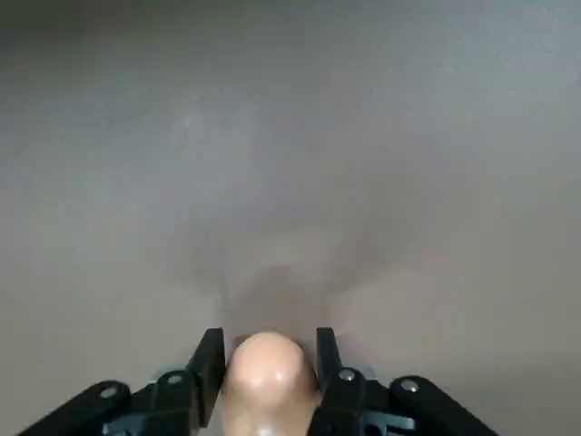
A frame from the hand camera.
- the spot at pixel (161,153) distance to camera: 17.9 cm
- the spot at pixel (373,109) depth (from camera): 18.2 cm
- depth of the spot at pixel (83,129): 17.9 cm
